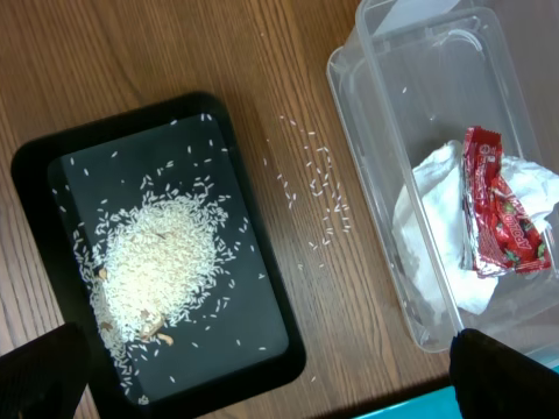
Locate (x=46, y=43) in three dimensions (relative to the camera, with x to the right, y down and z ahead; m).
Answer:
(-0.216, -0.154, 0.344)

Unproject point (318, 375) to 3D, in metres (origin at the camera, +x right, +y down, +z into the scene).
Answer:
(0.039, 0.168, 0.382)

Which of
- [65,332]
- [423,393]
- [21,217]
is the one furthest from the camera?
[423,393]

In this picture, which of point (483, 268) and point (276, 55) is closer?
point (483, 268)

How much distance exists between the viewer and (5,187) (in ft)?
1.119

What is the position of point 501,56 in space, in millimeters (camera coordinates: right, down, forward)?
(229, -158, 392)

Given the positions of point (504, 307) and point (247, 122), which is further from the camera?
point (504, 307)

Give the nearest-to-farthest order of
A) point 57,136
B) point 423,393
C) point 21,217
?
point 57,136
point 21,217
point 423,393

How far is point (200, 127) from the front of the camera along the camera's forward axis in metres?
0.359

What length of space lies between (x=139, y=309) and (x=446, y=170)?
1.030 ft

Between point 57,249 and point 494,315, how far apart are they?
437mm

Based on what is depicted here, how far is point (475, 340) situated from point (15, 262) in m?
0.387

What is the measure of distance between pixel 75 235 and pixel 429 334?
1.189 ft

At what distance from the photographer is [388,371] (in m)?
0.391

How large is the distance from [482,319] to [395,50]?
29.2 centimetres

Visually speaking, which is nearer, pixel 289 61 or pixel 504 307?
pixel 289 61

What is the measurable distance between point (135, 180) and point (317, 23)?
235 mm

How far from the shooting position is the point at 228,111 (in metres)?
0.364

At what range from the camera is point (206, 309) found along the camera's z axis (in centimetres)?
36.3

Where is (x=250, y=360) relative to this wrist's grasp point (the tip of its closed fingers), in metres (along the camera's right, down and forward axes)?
(-0.026, 0.114, 0.275)

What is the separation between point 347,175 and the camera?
0.381 metres

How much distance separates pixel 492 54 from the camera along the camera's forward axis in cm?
39.3

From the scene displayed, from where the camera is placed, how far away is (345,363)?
1.263ft

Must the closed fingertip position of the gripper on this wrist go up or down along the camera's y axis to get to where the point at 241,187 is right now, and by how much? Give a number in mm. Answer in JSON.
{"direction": "up", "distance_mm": 55}

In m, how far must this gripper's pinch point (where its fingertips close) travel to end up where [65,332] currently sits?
0.048

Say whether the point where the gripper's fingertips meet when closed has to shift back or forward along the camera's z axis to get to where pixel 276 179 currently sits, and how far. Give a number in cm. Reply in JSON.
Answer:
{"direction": "forward", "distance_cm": 27.7}

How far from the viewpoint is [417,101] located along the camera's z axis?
0.384 m
